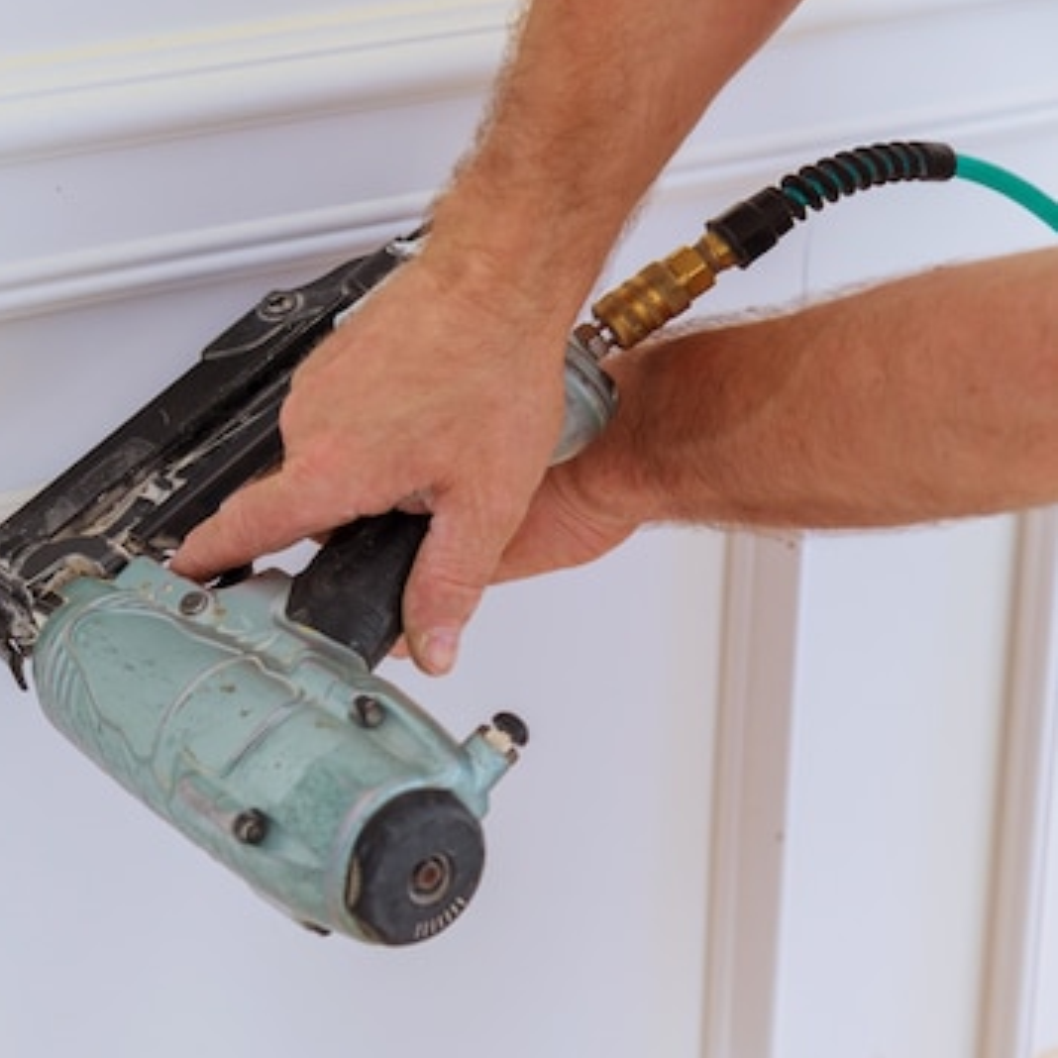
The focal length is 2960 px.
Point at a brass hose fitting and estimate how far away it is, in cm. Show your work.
Pixel: (655, 295)
Edge pixels: (581, 343), (726, 245)
Span in the image = √((726 − 581)² + (343 − 245)²) = 175 px
True span ≈ 6.4 cm
Depth = focal length × true span ÷ span in the image = 2960 × 6.4 ÷ 175 = 108.3 cm
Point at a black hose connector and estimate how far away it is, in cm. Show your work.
Pixel: (824, 191)
Edge pixels: (711, 233), (943, 144)
Span in the image = √((943 − 711)² + (233 − 144)²) = 248 px
True span ≈ 9.2 cm
Depth = focal length × true span ÷ span in the image = 2960 × 9.2 ÷ 248 = 109.8 cm
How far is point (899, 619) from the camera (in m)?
1.37
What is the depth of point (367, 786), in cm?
91.4
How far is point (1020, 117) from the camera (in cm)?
128.6
